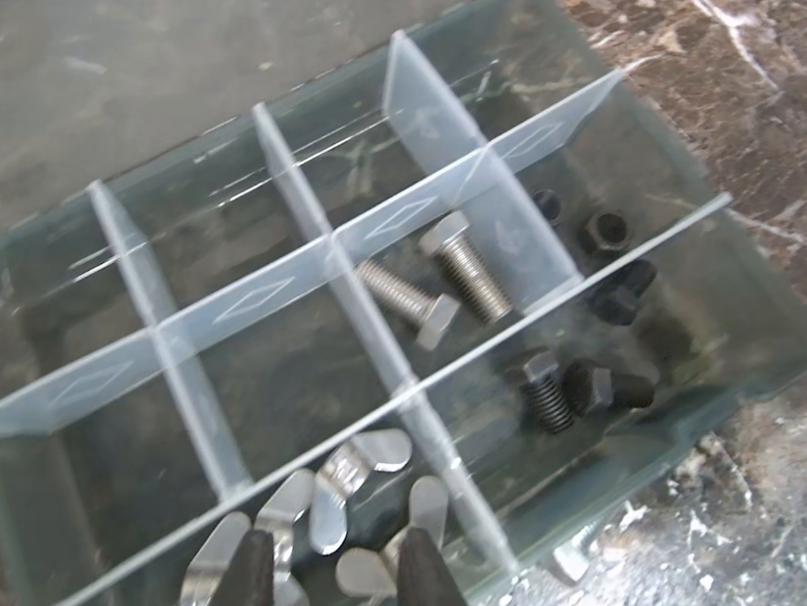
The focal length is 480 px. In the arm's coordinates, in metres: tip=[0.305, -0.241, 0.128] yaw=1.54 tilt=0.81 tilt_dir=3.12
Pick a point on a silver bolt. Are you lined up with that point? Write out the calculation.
Silver bolt: at (445, 243)
Where the gripper would land if it went straight down: (333, 514)
Gap right in the picture: about 0.053 m
Gap up in the picture: about 0.109 m
Picture right, in the arm's axes = (cos(yaw), sin(yaw)) = (cos(1.54), sin(1.54)) = (0.031, 1.000)
Picture up, in the arm's axes = (-sin(yaw), cos(yaw)) = (-1.000, 0.031)
Move = gap right * picture right + gap up * picture up = 0.053 * (0.031, 1.000) + 0.109 * (-1.000, 0.031) = (-0.107, 0.056) m
Goal = tip + move = (0.305, -0.241) + (-0.107, 0.056) = (0.198, -0.185) m
Distance to move = sqrt((-0.107)^2 + 0.056^2) = 0.121 m
Lined up (within 0.02 m)? 0.121 >= 0.02, so no
